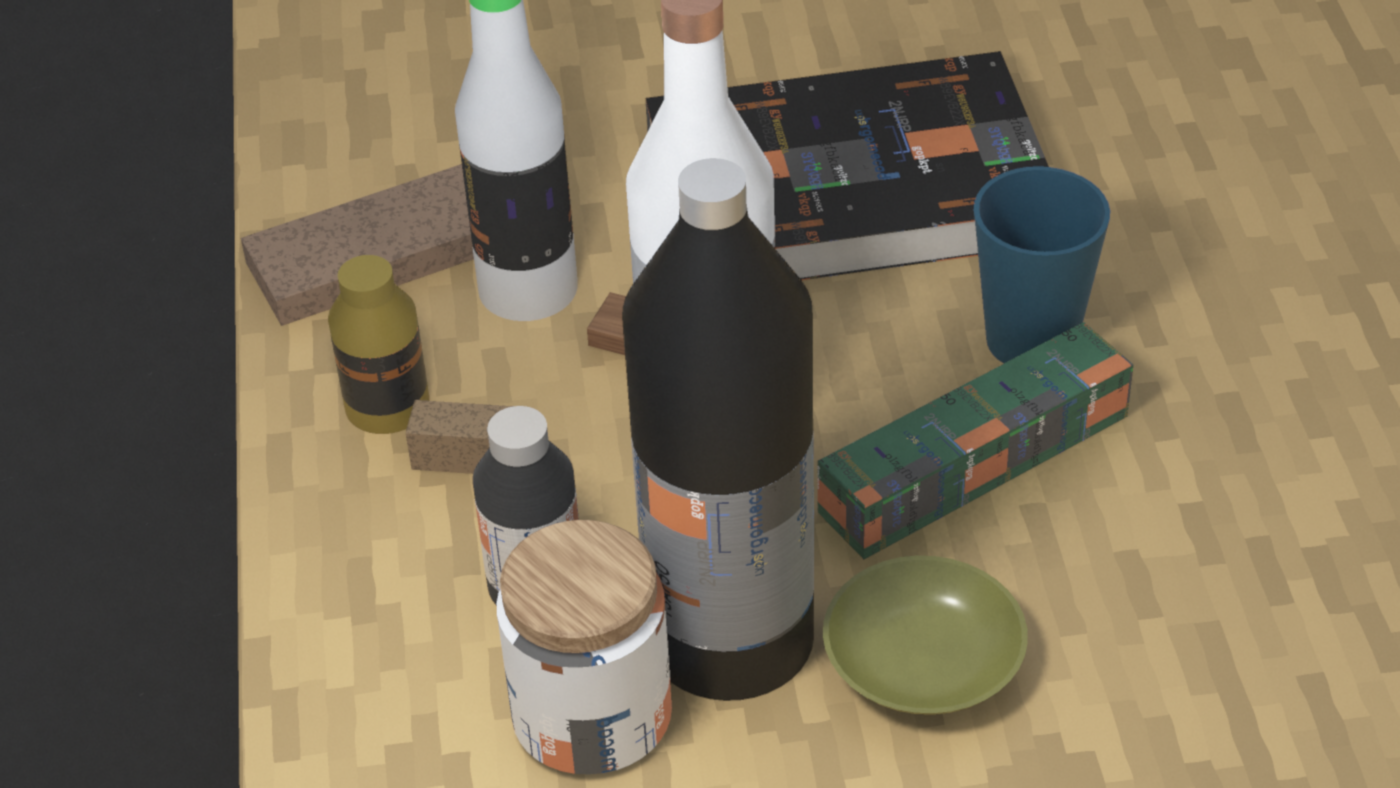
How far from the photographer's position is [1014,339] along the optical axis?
1456 millimetres

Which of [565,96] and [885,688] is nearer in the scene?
[885,688]

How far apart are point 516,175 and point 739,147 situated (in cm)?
19.7

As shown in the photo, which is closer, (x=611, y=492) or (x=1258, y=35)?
(x=611, y=492)

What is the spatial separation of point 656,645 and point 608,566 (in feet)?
0.149

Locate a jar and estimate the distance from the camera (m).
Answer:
[584, 647], 1.209 m

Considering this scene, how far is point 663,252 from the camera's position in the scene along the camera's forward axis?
1.149 m

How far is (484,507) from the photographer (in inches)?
51.39

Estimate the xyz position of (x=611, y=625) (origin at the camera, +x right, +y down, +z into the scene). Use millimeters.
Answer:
(-42, 109, 1207)

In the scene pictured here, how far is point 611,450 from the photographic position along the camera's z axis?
144.0 centimetres

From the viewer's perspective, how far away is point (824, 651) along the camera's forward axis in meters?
1.332

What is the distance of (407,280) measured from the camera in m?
1.544

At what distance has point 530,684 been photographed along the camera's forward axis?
1.237 meters

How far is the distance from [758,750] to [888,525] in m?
0.153

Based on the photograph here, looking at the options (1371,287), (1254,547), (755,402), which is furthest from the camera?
(1371,287)

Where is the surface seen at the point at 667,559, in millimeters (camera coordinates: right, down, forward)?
(-16, 81, 1250)

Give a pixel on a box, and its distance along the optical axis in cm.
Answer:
(448, 435), 141.1 cm

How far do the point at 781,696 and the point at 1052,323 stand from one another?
0.282 m

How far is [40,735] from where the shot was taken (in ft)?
7.026
